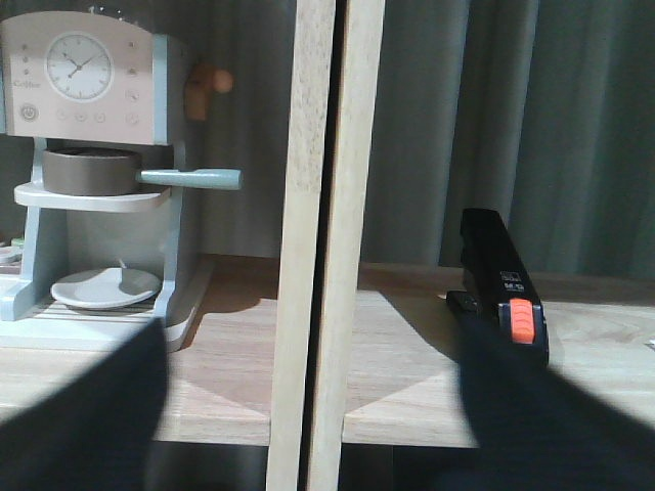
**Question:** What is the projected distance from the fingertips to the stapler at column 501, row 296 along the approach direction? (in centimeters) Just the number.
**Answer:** 22.9

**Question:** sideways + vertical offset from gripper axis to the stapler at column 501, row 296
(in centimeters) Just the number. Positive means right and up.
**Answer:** 14.1, -11.8

